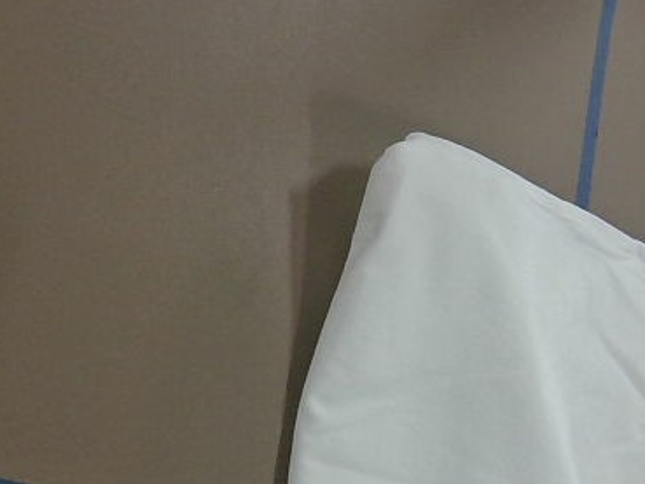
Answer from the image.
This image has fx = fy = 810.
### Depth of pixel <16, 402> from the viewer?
The camera is 0.245 metres from pixel <16, 402>.

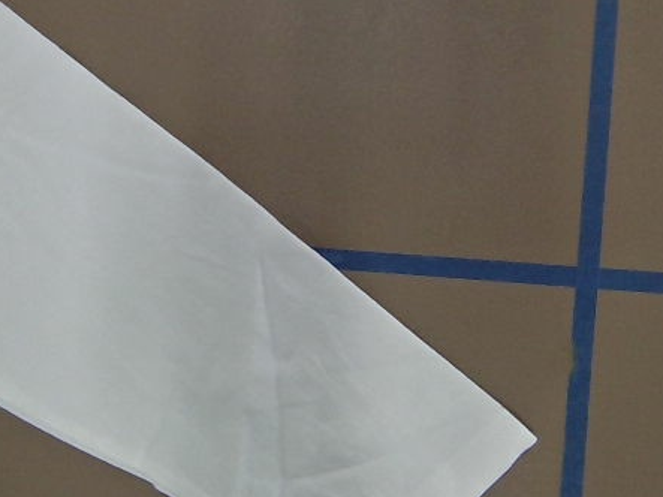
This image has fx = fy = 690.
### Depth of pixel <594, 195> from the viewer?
The camera is 0.337 metres from pixel <594, 195>.

